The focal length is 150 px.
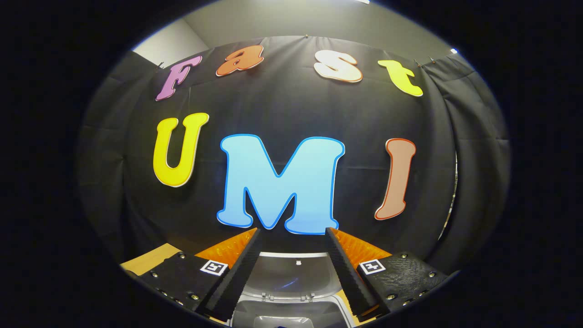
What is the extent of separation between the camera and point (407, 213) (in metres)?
0.38

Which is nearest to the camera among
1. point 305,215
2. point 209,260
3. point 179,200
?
point 209,260

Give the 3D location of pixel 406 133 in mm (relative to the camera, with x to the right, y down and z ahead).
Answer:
(376, -131, 357)

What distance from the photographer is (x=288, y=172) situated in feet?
1.15

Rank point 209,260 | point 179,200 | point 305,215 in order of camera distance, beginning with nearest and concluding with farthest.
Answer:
point 209,260, point 305,215, point 179,200

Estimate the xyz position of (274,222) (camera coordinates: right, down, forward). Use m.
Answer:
(-0.049, 0.160, 0.348)

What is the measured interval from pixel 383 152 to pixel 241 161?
0.40 meters

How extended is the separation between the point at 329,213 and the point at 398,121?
15.66 inches

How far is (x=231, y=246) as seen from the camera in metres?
0.10

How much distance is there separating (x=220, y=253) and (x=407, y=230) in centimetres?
61.5

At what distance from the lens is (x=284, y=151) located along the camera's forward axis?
36.5 centimetres

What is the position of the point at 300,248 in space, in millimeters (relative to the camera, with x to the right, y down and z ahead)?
(20, 267, 364)

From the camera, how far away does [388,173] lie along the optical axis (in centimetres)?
35.9

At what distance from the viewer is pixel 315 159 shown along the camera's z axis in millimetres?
353

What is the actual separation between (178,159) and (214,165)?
0.17 metres

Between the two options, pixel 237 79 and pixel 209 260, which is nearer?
pixel 209 260

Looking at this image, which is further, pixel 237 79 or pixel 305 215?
pixel 237 79

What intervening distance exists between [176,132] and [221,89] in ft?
0.80

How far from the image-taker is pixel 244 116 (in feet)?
1.24

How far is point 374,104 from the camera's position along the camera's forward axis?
36.4cm

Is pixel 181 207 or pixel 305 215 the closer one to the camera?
pixel 305 215

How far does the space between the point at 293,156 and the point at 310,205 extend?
14.3 cm

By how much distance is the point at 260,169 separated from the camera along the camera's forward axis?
35.6 centimetres
